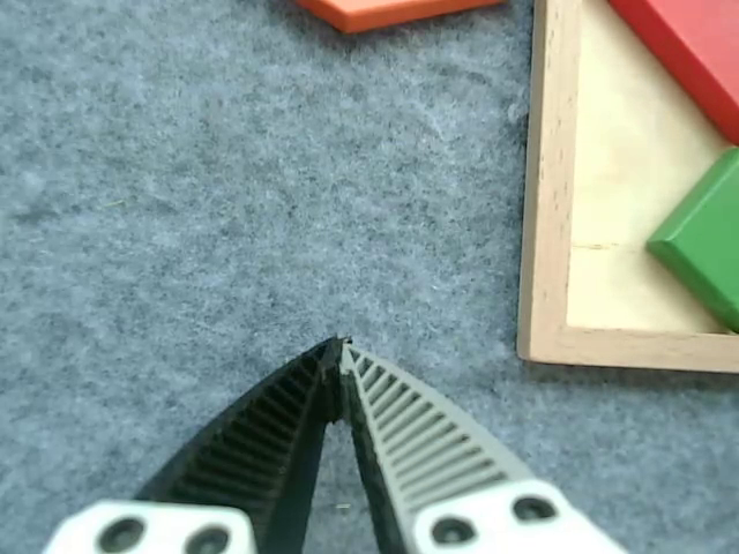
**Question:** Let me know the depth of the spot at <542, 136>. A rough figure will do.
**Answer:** The depth of the spot at <542, 136> is 13 centimeters.

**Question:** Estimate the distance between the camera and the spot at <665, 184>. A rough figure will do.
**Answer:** The camera is separated from the spot at <665, 184> by 14 centimeters.

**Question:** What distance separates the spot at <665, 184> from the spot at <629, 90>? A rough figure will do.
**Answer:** The spot at <665, 184> and the spot at <629, 90> are 3 centimeters apart.

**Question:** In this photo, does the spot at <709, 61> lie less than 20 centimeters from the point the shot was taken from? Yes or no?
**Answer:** Yes

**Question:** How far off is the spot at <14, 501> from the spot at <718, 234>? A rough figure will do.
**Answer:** The vector from the spot at <718, 234> to the spot at <14, 501> has a length of 18 centimeters.

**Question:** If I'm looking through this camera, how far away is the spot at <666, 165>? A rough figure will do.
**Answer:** The range from the camera to the spot at <666, 165> is 14 centimeters.

